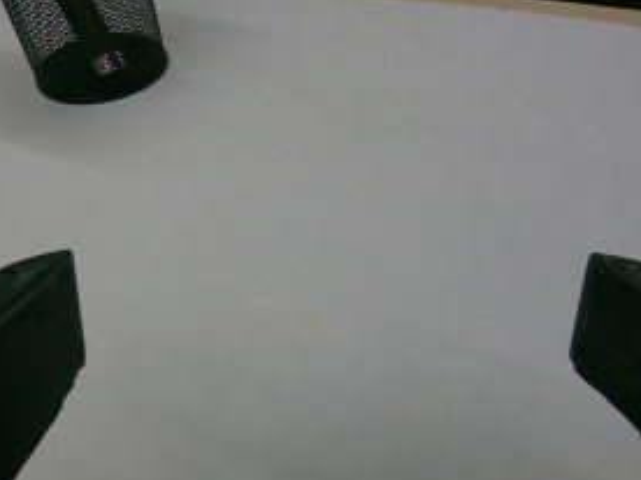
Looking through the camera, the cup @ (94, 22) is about twenty-six centimetres away.
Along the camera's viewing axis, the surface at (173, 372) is seventeen centimetres out.
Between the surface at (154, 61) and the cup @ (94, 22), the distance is five centimetres.
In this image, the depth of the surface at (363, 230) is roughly twenty-one centimetres.
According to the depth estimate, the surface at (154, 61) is thirty centimetres from the camera.
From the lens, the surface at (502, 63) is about thirty-one centimetres away.
